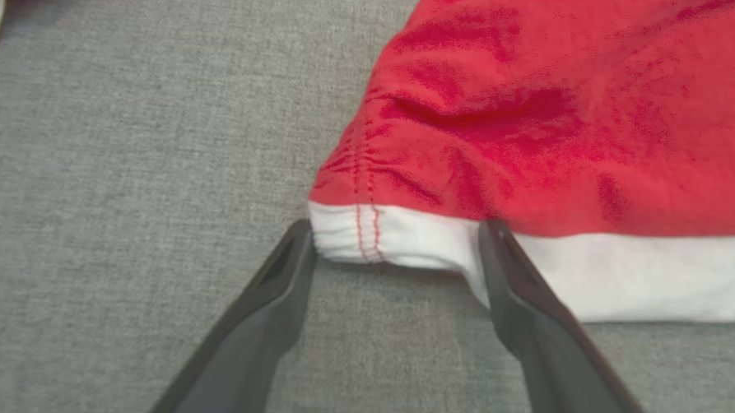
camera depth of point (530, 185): 4 inches
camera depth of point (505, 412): 4 inches
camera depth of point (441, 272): 4 inches
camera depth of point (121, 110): 5 inches
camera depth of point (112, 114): 5 inches
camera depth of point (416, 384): 4 inches
